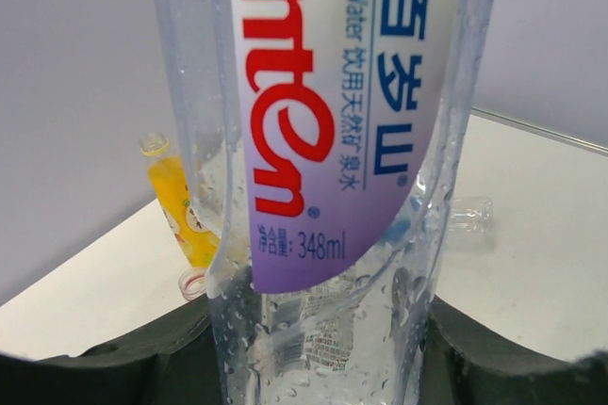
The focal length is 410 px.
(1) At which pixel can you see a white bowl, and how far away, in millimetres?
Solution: I can't find the white bowl in this picture.
(2) Along the viewing direction, how far away is the labelled bottle seen at (x=321, y=184)? No need to be exact.
Solution: That's 72 mm.
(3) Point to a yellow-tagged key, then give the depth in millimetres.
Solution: This image doesn't seem to have a yellow-tagged key in it.
